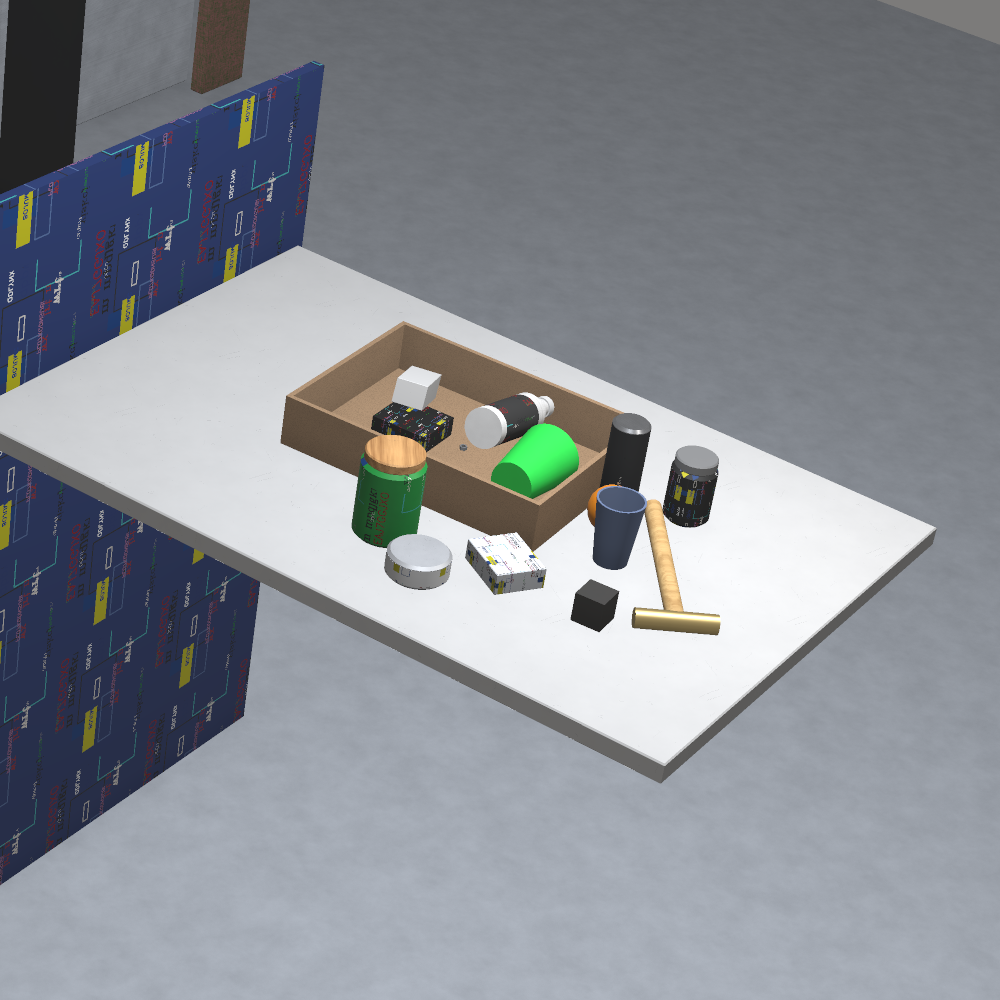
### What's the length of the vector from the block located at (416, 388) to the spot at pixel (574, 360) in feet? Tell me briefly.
Around 7 feet, point to point.

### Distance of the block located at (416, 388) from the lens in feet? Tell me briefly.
13 feet or so.

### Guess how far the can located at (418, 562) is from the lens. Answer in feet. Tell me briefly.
Roughly 12 feet from the viewpoint.

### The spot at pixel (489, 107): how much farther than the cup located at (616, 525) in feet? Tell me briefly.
Just about 12 feet.

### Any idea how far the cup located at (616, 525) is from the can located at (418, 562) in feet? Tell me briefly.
About 1 foot apart.

